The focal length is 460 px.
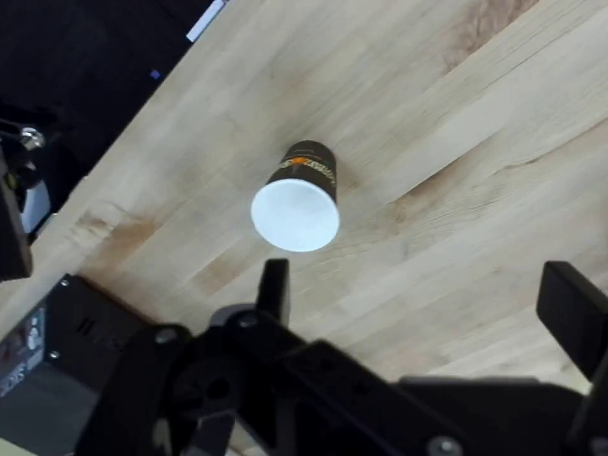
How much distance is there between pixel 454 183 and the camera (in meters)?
0.530

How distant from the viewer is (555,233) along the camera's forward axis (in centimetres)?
54.9

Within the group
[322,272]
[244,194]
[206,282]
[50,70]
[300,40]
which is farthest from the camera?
[50,70]

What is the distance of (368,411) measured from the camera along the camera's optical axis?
7.9 centimetres

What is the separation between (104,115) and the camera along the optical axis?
1.527m

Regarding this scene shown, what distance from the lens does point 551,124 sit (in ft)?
1.538

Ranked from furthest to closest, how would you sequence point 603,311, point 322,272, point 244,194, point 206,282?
1. point 206,282
2. point 322,272
3. point 244,194
4. point 603,311

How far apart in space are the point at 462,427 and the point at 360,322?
2.072ft

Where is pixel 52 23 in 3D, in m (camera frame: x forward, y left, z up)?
(1.379, 0.720, 0.588)

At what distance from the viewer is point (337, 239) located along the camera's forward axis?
1.995 feet

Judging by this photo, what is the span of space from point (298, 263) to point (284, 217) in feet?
0.643

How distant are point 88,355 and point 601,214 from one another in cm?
69.5

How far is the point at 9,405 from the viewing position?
2.287ft

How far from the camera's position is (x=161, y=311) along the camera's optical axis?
75.6 centimetres

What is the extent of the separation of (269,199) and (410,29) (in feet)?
0.688

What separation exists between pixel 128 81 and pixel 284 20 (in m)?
1.135

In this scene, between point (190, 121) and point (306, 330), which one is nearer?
point (190, 121)

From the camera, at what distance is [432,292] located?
641 millimetres

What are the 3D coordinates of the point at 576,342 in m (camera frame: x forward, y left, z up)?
(0.134, -0.081, -0.034)

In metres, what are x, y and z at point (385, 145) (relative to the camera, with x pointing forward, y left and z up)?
(0.515, -0.091, 0.092)

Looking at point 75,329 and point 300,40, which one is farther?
point 75,329

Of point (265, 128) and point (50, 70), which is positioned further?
point (50, 70)

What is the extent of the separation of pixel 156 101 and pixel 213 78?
0.075 metres
